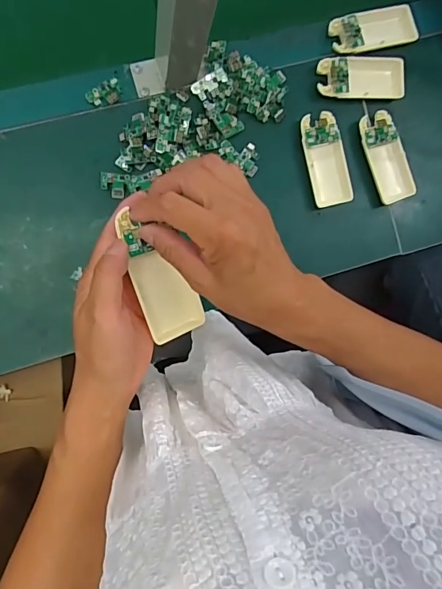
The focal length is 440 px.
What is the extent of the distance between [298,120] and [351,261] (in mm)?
180

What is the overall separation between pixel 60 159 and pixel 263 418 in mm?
373

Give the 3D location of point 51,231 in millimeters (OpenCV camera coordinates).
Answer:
(-187, -69, 483)

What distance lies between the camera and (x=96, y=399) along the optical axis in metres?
0.289

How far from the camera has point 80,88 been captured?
0.493 m

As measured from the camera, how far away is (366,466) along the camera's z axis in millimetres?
174

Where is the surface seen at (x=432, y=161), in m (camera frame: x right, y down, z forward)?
(0.264, -0.166, 0.558)

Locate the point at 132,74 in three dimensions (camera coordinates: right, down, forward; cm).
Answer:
(-10.0, -24.9, 50.0)

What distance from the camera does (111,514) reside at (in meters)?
0.253

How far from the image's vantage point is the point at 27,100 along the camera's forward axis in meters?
0.494

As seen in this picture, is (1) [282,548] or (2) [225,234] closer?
(1) [282,548]

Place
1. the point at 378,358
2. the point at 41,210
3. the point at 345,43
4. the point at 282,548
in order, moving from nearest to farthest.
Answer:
the point at 282,548, the point at 378,358, the point at 41,210, the point at 345,43

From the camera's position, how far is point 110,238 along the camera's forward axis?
0.308 m

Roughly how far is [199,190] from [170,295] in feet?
0.319

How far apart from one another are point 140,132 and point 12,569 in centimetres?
41.3

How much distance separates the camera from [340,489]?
0.168 meters

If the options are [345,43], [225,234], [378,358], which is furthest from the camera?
[345,43]

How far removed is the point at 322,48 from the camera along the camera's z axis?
0.538 metres

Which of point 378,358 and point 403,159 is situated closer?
point 378,358

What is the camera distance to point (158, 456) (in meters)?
0.254

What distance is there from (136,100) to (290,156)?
0.612 ft

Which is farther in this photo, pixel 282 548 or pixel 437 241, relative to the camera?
pixel 437 241

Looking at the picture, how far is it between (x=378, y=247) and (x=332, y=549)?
45.7 cm
